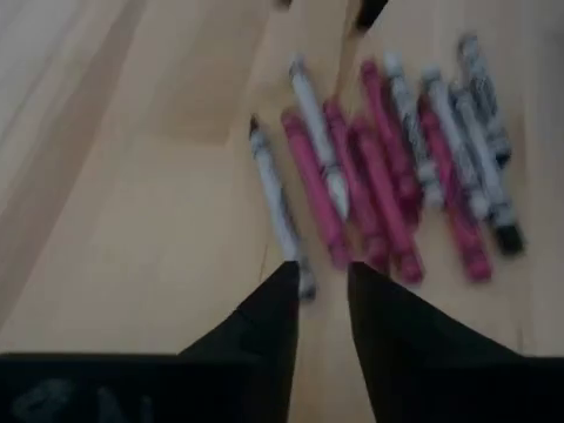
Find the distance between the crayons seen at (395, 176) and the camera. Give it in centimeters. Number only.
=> 16
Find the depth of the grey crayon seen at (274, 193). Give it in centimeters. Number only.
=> 17
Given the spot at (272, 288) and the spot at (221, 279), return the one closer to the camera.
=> spot at (272, 288)
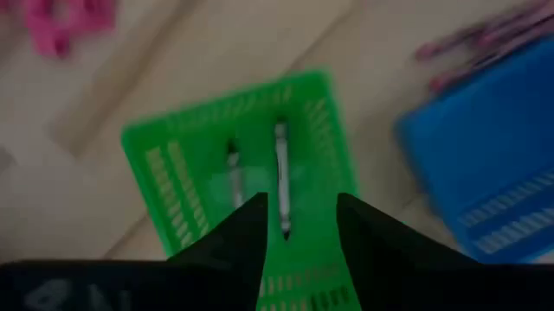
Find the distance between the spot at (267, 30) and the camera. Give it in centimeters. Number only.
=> 19
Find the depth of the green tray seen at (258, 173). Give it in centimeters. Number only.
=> 21
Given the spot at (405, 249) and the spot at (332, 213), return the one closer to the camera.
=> spot at (405, 249)
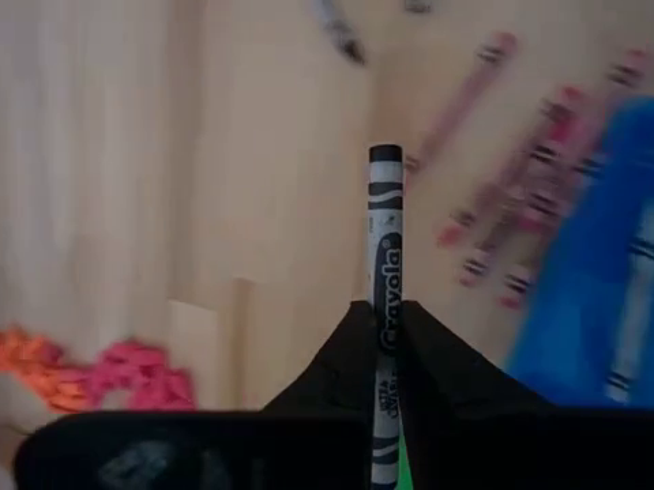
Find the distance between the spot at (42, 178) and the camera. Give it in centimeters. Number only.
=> 34
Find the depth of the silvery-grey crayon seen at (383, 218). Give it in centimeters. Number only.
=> 10
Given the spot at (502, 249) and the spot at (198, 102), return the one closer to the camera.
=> spot at (502, 249)
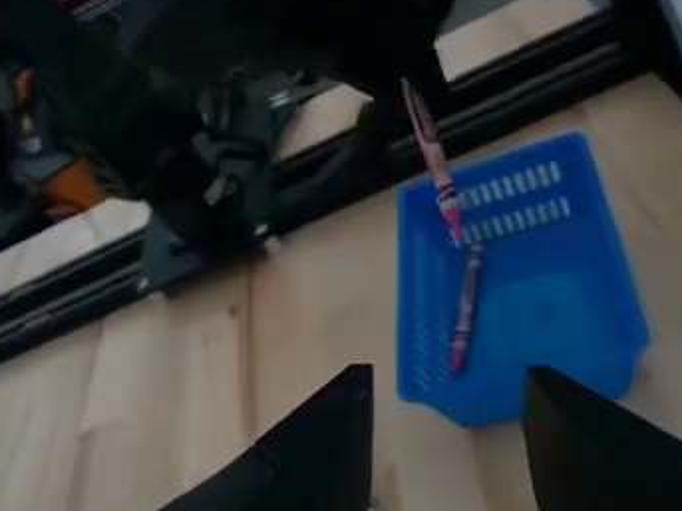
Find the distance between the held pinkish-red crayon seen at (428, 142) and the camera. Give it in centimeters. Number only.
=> 32
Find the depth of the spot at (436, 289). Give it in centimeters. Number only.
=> 37
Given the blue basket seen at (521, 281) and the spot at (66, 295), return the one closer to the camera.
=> blue basket seen at (521, 281)
